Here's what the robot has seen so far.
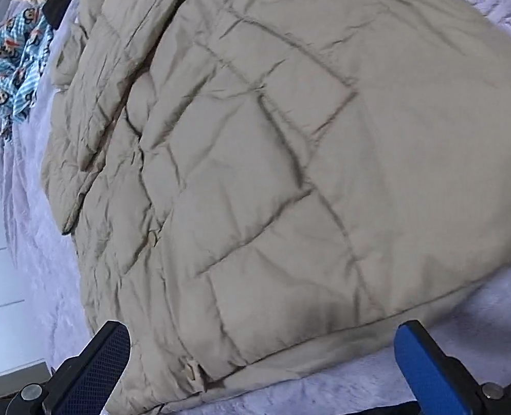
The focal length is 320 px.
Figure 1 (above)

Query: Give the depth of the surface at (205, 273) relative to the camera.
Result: about 212 mm
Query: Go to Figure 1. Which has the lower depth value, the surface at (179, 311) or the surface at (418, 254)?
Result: the surface at (418, 254)
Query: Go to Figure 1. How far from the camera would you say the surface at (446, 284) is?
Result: about 112 mm
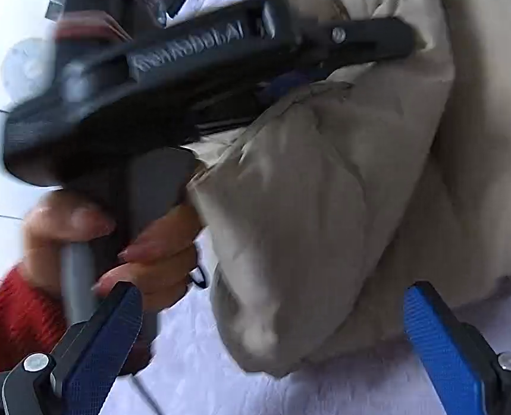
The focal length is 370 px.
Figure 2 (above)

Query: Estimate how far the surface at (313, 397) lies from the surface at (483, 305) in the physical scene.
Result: about 156 mm
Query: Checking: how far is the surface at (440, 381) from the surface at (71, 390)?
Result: about 92 mm
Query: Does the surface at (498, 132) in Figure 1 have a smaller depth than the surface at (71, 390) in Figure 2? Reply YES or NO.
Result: NO
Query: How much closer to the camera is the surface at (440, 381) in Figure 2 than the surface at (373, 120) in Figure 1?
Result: 56 mm
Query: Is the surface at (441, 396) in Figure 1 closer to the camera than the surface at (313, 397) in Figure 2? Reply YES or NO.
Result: YES
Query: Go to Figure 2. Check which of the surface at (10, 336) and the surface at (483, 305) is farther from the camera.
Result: the surface at (483, 305)
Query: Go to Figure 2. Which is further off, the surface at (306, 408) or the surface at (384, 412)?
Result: the surface at (306, 408)
